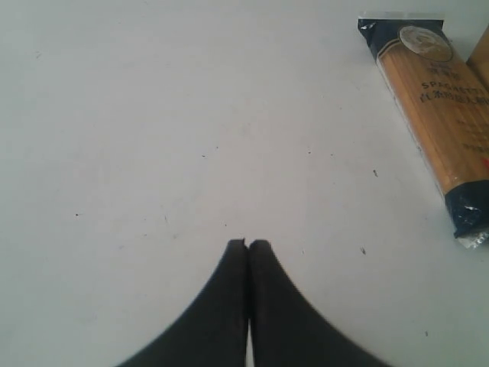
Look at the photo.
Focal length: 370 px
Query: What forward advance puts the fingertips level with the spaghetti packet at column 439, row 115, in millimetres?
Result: 204 millimetres
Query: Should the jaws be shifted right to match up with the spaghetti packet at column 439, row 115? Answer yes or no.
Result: yes
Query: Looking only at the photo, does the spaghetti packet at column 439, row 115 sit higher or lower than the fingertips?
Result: higher
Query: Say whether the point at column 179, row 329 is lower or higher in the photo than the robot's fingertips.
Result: lower
